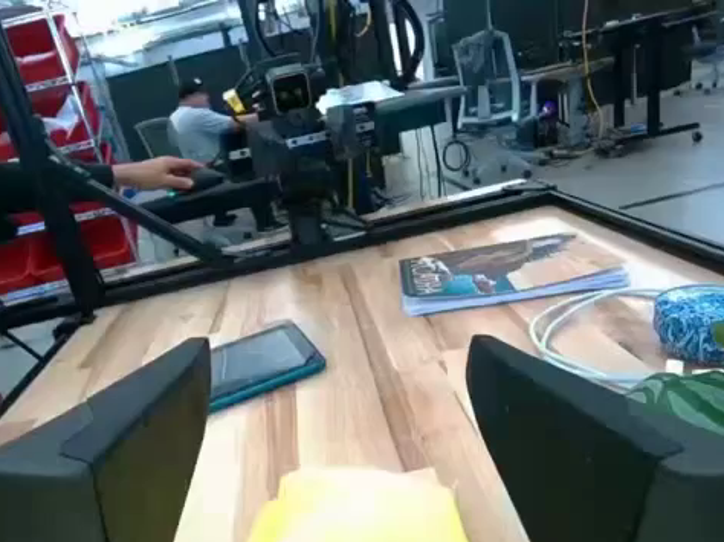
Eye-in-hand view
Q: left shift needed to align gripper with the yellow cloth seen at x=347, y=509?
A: No.
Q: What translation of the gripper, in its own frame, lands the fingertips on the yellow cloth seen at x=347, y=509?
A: 0.018 metres right, 0.177 metres down, 0.130 metres forward.
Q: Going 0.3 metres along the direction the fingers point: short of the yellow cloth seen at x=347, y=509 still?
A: No.
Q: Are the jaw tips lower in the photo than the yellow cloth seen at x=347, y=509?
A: No.
